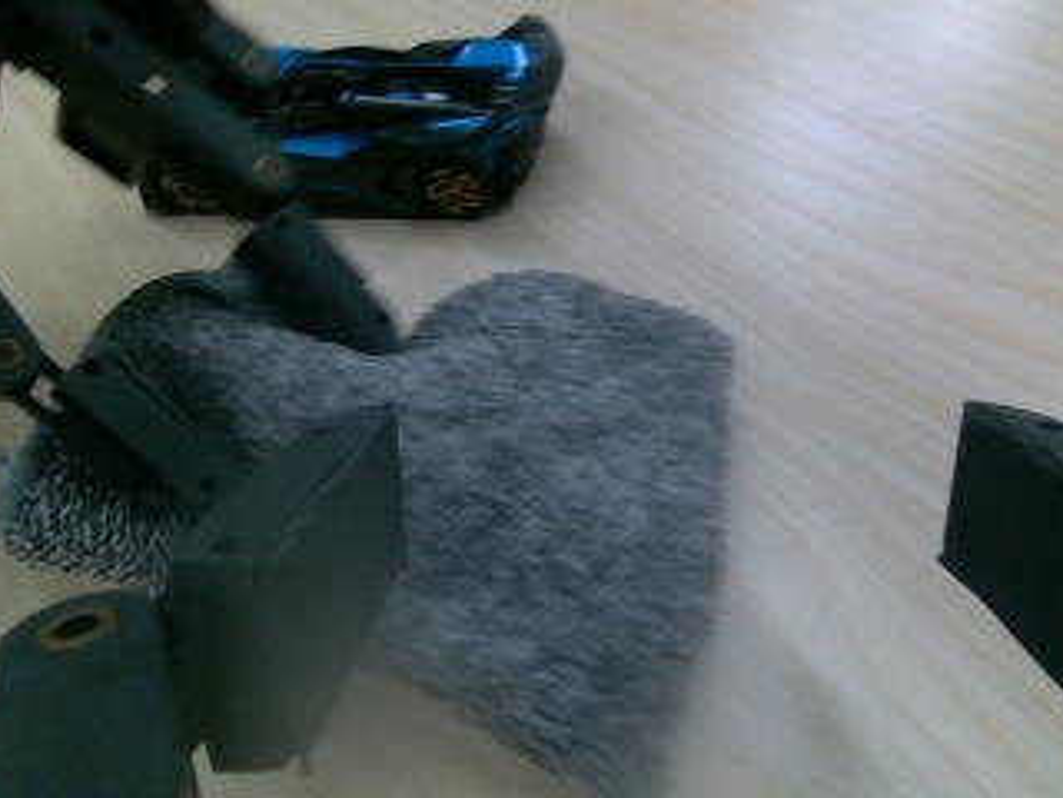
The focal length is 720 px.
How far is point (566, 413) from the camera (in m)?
0.129
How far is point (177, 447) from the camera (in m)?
0.108
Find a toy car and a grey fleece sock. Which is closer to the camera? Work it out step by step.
Toy car: pixel (406, 124), depth ≈ 21.8 cm
Grey fleece sock: pixel (556, 380), depth ≈ 13.5 cm
Comparison: 13.5 < 21.8
Closer: grey fleece sock
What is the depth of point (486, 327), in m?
0.141
